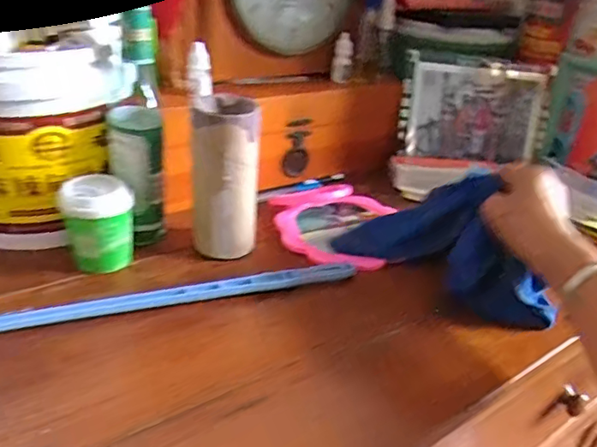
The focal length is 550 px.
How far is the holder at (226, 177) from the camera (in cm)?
51.3
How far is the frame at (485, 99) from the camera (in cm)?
71.6
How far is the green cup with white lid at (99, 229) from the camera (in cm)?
48.5
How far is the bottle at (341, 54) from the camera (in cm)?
65.4
